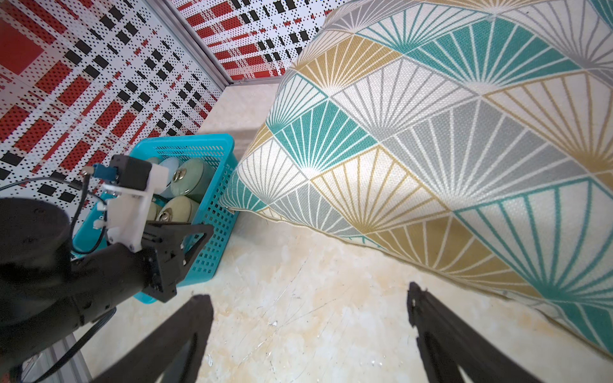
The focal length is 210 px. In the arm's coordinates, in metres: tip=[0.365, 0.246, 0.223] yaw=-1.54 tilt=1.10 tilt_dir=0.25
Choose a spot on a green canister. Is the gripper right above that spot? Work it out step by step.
Green canister: at (192, 177)
Going straight down, the gripper lands at: (377, 331)
Offset right in the picture ~ -0.278 m
Offset up in the picture ~ 0.223 m
Picture right, in the arm's axes = (cos(yaw), sin(yaw)) = (cos(-1.54), sin(-1.54)) = (0.031, -1.000)
Picture up, in the arm's axes = (-sin(yaw), cos(yaw)) = (1.000, 0.031)
Move = offset right * picture right + offset up * picture up = -0.278 * (0.031, -1.000) + 0.223 * (1.000, 0.031) = (0.214, 0.285) m
Target = tip + move = (0.365, 0.246) + (0.214, 0.285) = (0.579, 0.531) m
Length of the move = sqrt(0.214**2 + 0.285**2) = 0.356 m
Lined up (within 0.02 m)? 0.356 >= 0.02, so no
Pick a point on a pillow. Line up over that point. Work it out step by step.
Pillow: at (431, 146)
Going straight down, the gripper lands at: (377, 331)
Offset right in the picture ~ 0.080 m
Offset up in the picture ~ 0.104 m
Picture right, in the arm's axes = (cos(yaw), sin(yaw)) = (cos(-1.54), sin(-1.54)) = (0.031, -1.000)
Picture up, in the arm's axes = (-sin(yaw), cos(yaw)) = (1.000, 0.031)
Move = offset right * picture right + offset up * picture up = 0.080 * (0.031, -1.000) + 0.104 * (1.000, 0.031) = (0.106, -0.077) m
Target = tip + move = (0.365, 0.246) + (0.106, -0.077) = (0.471, 0.169) m
Length of the move = sqrt(0.106**2 + (-0.077)**2) = 0.131 m
Already lined up (within 0.02 m)? 0.131 >= 0.02, so no
